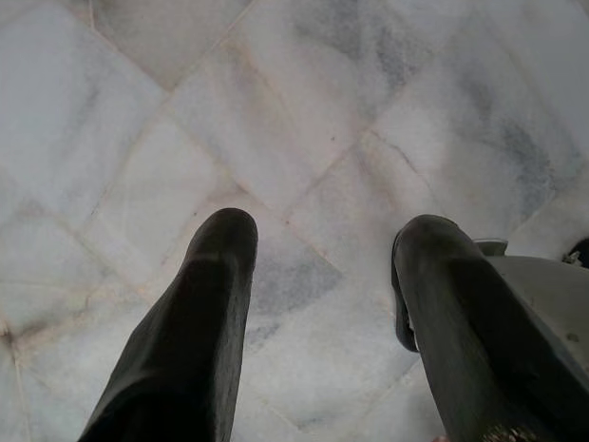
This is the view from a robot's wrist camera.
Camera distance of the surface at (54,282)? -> Around 26.2in.
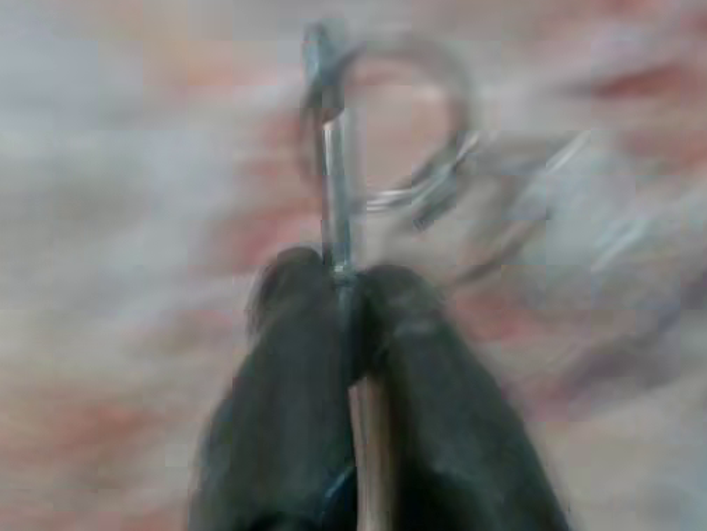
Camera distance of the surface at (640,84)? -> Around 8.1in.
